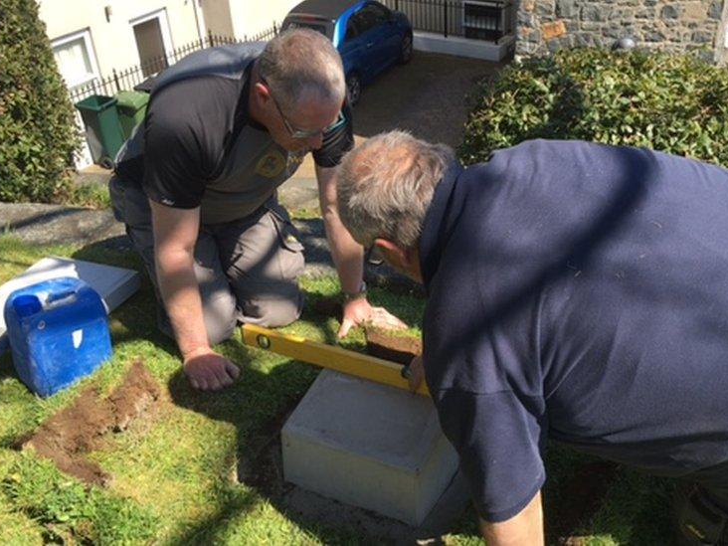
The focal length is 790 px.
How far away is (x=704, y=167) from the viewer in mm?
1985

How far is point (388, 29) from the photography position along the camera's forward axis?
526 inches

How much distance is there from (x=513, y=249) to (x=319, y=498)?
1.51m

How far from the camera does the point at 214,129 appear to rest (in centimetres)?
302

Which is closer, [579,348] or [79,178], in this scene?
[579,348]

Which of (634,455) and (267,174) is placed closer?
(634,455)

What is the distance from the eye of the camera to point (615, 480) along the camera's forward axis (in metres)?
2.89

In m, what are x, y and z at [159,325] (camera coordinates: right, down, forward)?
(-0.96, 0.25, 3.77)

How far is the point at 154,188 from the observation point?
9.91 ft

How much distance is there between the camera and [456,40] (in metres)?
14.6

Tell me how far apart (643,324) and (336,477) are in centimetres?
144

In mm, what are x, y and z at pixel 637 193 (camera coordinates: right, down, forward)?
(655, -190, 1858)

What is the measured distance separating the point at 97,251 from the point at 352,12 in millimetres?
8955

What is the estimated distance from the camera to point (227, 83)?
3.08 metres

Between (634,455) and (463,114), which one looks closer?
(634,455)

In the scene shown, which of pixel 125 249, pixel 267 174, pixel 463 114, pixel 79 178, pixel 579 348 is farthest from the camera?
pixel 463 114

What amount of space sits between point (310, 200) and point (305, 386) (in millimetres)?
4165

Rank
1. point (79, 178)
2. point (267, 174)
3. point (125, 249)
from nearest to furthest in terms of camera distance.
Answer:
point (267, 174)
point (125, 249)
point (79, 178)

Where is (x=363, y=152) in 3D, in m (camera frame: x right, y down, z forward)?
(0.00, -0.30, 2.00)

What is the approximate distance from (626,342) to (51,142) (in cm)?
630

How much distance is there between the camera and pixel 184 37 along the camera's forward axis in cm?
1365

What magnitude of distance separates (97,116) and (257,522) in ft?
30.7

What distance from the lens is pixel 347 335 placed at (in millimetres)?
3703
